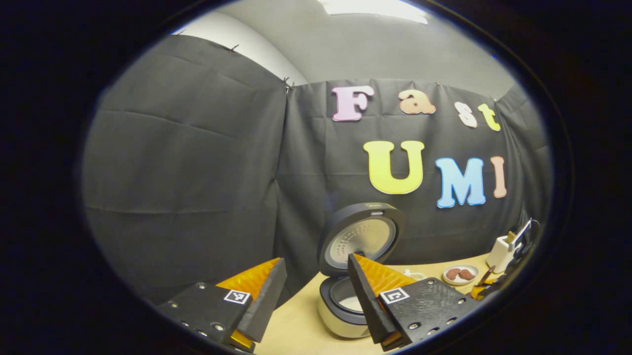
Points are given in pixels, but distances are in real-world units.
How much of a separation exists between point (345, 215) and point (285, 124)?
0.933 m

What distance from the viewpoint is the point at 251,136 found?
2.685 feet

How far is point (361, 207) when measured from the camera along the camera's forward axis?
344mm

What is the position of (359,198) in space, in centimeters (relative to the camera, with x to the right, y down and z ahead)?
(22.6, 12.1, 80.2)

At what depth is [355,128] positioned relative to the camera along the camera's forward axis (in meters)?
0.899

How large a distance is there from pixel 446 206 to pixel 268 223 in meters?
1.011

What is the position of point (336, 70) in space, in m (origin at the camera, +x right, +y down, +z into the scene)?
(0.360, -2.141, 2.107)

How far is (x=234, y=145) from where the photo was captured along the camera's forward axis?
2.337ft

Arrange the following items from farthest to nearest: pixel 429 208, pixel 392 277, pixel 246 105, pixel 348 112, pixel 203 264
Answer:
1. pixel 348 112
2. pixel 246 105
3. pixel 429 208
4. pixel 203 264
5. pixel 392 277

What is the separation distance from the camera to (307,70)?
2.260 metres

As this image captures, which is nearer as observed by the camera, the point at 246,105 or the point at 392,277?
the point at 392,277

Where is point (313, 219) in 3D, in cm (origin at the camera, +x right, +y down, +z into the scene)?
(-1.7, 26.1, 86.9)

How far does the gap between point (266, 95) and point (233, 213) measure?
90.2 centimetres

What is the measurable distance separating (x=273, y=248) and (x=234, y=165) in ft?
2.048

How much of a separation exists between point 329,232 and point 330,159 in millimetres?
637

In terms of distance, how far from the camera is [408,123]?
77.8 centimetres

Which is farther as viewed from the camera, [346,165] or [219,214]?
[346,165]

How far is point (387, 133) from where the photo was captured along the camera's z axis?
2.686ft

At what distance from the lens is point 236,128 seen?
72.6 cm

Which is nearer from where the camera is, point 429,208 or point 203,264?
point 203,264

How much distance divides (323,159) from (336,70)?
7.741 ft

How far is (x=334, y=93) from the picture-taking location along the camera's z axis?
1.014 m

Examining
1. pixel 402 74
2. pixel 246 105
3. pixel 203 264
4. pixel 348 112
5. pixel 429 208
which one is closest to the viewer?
pixel 203 264
